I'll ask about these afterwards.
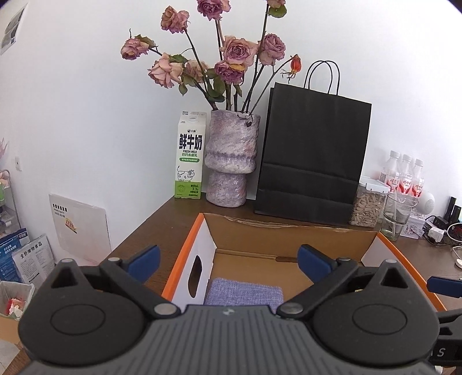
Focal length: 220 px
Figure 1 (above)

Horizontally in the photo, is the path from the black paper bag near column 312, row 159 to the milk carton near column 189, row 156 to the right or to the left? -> left
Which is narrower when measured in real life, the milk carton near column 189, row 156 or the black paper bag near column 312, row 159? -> milk carton
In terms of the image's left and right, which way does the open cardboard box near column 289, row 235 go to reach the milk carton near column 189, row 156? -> left
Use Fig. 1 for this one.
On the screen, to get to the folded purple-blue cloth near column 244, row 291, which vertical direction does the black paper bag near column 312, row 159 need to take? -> down
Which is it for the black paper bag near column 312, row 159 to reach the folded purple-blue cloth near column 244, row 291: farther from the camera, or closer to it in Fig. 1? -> closer
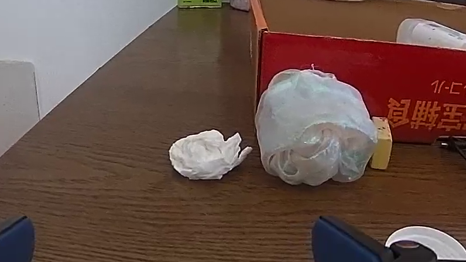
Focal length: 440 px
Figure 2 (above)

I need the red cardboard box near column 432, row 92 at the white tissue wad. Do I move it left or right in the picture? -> left
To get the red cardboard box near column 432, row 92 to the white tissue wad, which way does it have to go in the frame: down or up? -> down
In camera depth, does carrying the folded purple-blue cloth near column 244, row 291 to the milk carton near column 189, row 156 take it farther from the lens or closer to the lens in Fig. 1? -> farther
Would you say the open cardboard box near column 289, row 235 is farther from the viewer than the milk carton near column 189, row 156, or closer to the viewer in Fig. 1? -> closer
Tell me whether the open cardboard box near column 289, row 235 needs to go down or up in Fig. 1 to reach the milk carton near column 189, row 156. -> up
